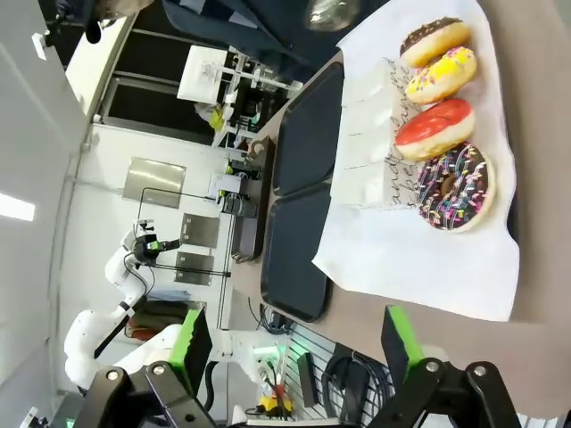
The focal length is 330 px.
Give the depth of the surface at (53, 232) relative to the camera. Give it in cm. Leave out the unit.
256.1
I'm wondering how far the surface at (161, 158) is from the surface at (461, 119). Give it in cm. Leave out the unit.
335.8
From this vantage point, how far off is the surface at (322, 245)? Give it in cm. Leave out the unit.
48.9
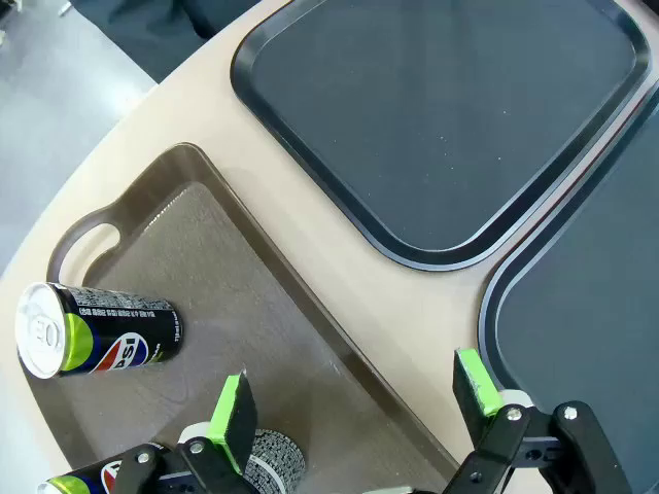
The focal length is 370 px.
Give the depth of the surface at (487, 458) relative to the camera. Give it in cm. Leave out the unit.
7.3
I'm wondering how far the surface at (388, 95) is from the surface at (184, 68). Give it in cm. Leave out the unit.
19.0
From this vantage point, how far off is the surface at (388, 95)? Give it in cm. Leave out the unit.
25.7
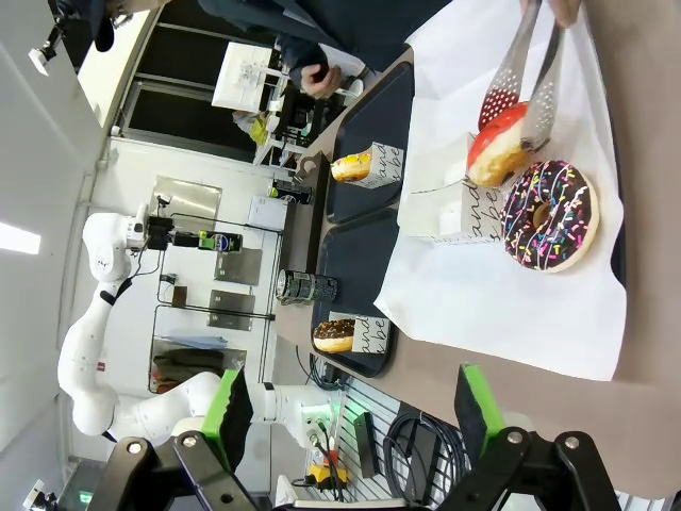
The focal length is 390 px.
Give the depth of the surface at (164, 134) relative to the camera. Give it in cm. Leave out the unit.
305.3
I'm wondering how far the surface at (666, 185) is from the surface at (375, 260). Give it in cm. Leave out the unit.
46.4
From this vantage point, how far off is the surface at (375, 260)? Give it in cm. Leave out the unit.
63.2
